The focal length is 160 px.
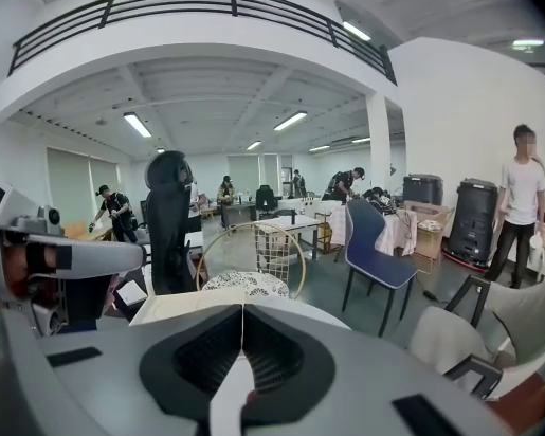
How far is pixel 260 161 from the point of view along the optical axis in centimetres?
518.6

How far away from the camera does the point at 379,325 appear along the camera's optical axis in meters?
0.965

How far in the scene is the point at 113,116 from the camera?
73.28 inches

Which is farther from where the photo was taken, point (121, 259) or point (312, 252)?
point (312, 252)

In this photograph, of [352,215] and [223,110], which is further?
[223,110]

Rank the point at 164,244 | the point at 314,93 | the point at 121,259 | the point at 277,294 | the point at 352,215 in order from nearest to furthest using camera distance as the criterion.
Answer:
the point at 121,259
the point at 164,244
the point at 277,294
the point at 352,215
the point at 314,93

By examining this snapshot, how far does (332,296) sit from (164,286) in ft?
4.402

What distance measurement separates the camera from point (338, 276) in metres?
1.626

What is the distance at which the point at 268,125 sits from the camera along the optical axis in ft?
14.218

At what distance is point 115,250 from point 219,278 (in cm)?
74.8

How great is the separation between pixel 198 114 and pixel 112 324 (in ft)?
12.678

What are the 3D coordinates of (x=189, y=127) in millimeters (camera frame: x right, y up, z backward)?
(-2055, 2405, -3515)

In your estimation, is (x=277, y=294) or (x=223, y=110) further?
(x=223, y=110)

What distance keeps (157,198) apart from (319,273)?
5.546 ft

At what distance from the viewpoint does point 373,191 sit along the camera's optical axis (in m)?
1.544

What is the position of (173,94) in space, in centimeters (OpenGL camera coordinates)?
(-157.1, 212.9, -200.0)

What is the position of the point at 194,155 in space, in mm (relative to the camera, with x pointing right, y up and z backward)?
(-2560, 2166, -4779)

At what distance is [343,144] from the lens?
5.143 m

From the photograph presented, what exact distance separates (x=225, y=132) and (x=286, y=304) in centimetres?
511.1

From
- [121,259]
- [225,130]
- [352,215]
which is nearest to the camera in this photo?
[121,259]

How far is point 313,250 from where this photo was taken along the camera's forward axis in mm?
2037

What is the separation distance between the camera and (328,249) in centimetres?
270.7

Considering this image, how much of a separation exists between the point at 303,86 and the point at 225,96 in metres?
1.395
